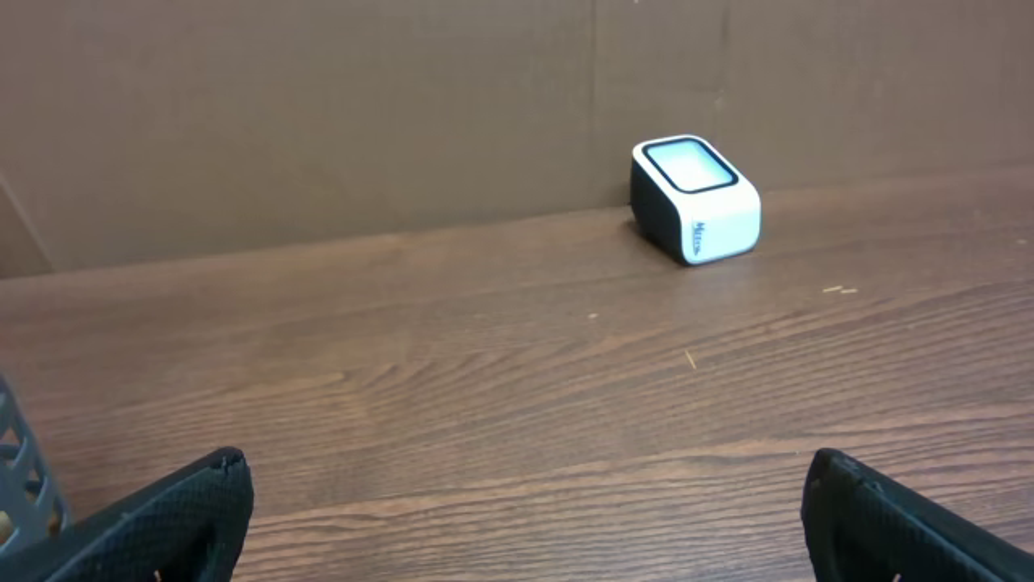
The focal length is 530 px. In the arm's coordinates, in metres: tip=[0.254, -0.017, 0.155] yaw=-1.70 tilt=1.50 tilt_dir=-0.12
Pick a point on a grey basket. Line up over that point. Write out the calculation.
Grey basket: at (34, 508)
Going straight down, the gripper lands: below the picture
Gap right in the picture: about -0.222 m
Gap up in the picture: about 0.084 m
Picture right, in the arm's axes = (cos(yaw), sin(yaw)) = (cos(-1.70), sin(-1.70)) = (-0.129, -0.992)
Picture up, in the arm's axes = (-sin(yaw), cos(yaw)) = (0.992, -0.129)
Move = gap right * picture right + gap up * picture up = -0.222 * (-0.129, -0.992) + 0.084 * (0.992, -0.129) = (0.112, 0.209) m
Goal = tip + move = (0.254, -0.017) + (0.112, 0.209) = (0.366, 0.192) m
Distance to move = sqrt(0.112^2 + 0.209^2) = 0.237 m
Lined up already (within 0.02 m)? 0.237 >= 0.02, so no
